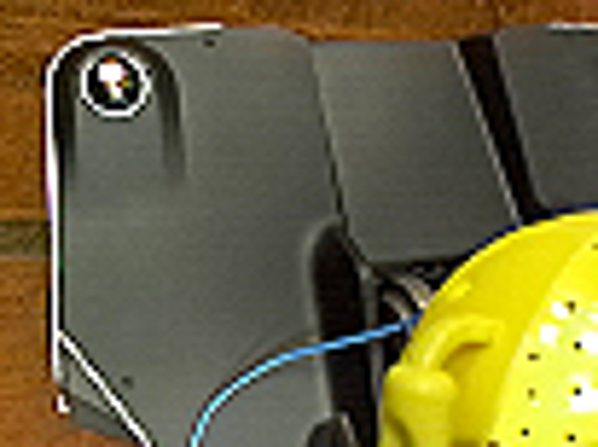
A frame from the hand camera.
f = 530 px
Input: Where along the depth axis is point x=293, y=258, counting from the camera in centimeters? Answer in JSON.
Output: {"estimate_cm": 42.6}
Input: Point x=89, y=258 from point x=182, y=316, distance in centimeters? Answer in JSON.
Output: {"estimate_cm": 8.3}
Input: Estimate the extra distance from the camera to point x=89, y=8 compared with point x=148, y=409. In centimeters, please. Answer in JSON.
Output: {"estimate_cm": 34.4}
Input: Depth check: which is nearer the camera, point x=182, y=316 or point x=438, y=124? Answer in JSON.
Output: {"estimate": "point x=182, y=316"}
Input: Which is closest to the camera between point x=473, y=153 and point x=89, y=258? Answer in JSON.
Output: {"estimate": "point x=89, y=258"}
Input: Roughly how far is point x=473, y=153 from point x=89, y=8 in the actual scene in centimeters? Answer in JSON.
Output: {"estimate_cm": 55.5}
